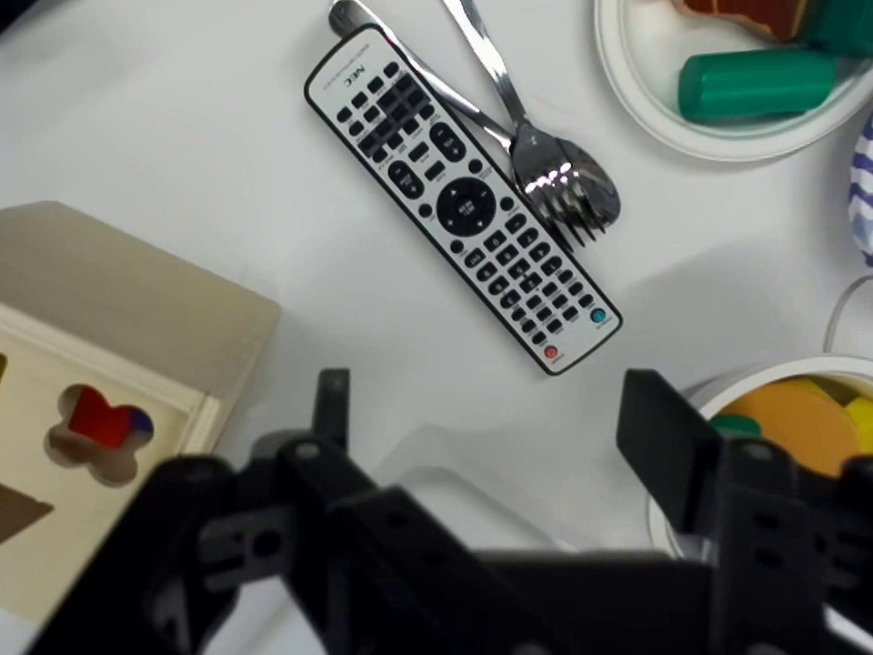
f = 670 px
[INFO] object length the remote: 22 centimetres
[INFO] the remote measured width: 5 centimetres
[INFO] camera-to-remote distance: 35 centimetres
